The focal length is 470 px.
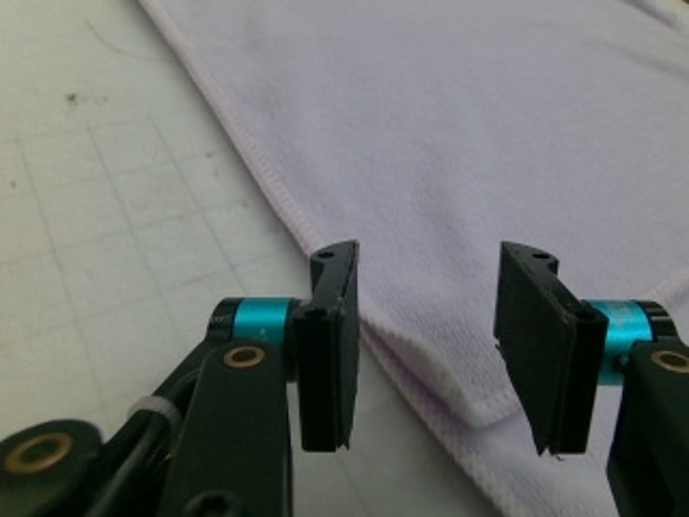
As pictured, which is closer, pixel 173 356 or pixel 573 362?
pixel 573 362

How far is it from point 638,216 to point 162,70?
0.203 m

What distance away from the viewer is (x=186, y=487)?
48 millimetres

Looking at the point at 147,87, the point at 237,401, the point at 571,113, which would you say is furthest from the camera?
the point at 571,113

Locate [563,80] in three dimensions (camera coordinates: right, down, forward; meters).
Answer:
(0.122, -0.099, 0.250)

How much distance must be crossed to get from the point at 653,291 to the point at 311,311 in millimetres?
146

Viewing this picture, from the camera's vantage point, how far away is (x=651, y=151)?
0.224 meters

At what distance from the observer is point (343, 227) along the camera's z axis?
0.152 meters

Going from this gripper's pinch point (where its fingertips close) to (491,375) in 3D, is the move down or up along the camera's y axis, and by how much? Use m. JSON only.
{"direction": "down", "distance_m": 0.021}

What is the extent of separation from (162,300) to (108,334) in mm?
15

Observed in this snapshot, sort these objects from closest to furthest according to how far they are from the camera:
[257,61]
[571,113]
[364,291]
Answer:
[364,291], [257,61], [571,113]

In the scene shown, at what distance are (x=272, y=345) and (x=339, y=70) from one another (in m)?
0.174

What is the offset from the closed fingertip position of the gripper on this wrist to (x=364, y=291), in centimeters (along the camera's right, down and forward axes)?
(-1.4, 0.2, 1.3)

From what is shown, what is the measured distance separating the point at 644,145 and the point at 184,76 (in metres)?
0.220

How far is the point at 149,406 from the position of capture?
0.215ft

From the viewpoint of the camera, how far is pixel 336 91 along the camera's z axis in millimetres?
203

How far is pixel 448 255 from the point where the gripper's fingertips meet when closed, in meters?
0.044

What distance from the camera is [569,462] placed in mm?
96

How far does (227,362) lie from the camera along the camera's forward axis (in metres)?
0.068

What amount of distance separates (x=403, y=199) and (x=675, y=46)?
30.8cm

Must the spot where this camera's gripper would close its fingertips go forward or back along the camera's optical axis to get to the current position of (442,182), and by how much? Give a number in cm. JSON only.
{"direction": "forward", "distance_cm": 6.3}

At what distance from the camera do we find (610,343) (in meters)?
0.073

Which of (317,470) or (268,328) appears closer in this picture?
(268,328)

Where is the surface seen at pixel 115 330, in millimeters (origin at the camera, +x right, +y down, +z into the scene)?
(-56, 18, 119)

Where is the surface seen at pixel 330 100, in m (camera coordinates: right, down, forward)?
(-0.005, -0.066, 0.197)

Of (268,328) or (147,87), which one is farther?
(147,87)

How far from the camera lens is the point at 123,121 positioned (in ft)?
0.547
